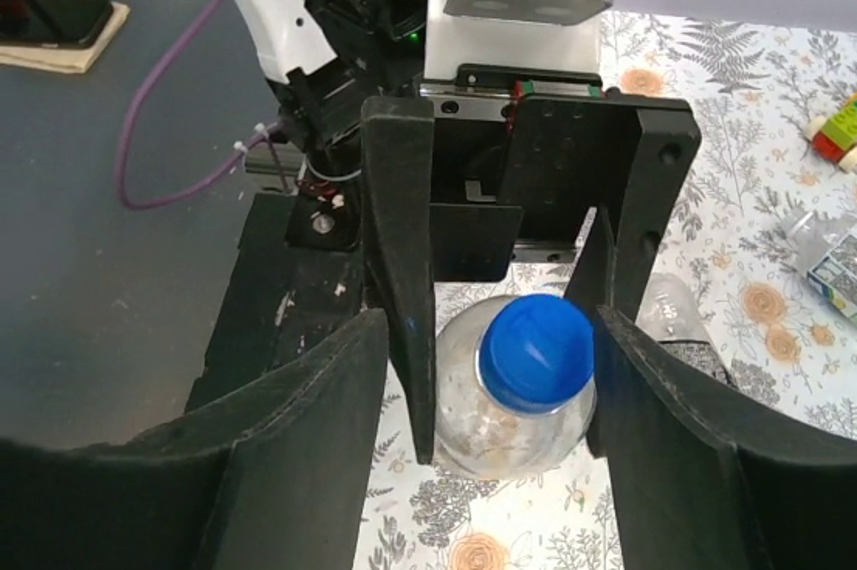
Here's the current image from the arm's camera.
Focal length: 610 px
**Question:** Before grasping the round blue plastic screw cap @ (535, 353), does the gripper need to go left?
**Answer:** No.

